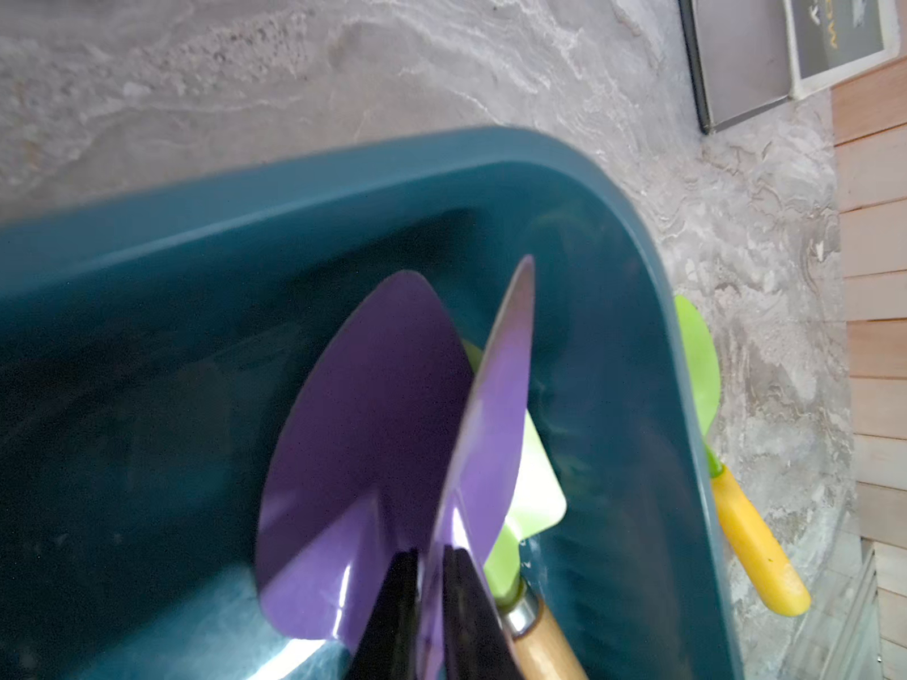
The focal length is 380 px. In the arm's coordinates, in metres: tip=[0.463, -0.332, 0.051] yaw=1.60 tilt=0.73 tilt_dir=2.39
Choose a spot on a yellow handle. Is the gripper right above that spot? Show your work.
Yellow handle: pixel (782, 591)
Where the gripper would land: (394, 532)
Offset right in the image ≈ 0.256 m
Offset up in the image ≈ -0.086 m
Image right, in the arm's axes = (cos(yaw), sin(yaw)) = (cos(1.60), sin(1.60)) = (-0.029, 1.000)
Image up, in the arm's axes = (-sin(yaw), cos(yaw)) = (-1.000, -0.029)
Move = offset right × image right + offset up × image up = 0.256 × (-0.029, 1.000) + (-0.086) × (-1.000, -0.029) = (0.079, 0.258) m
New position = tip + move = (0.463, -0.332) + (0.079, 0.258) = (0.542, -0.074) m
Length of the move = √(0.079² + 0.258²) = 0.270 m
Lined up (within 0.02 m)? 0.270 ≥ 0.02, so no
